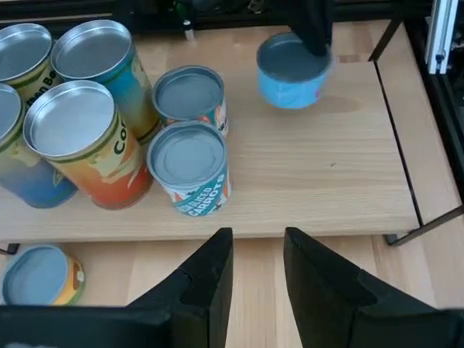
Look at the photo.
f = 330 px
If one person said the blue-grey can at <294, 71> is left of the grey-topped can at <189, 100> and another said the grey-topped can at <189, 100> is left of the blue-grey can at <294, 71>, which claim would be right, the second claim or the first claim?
the second claim
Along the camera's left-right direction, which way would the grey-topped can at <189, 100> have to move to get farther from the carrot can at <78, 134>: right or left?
right
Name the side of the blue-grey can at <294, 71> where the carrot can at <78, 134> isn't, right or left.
right
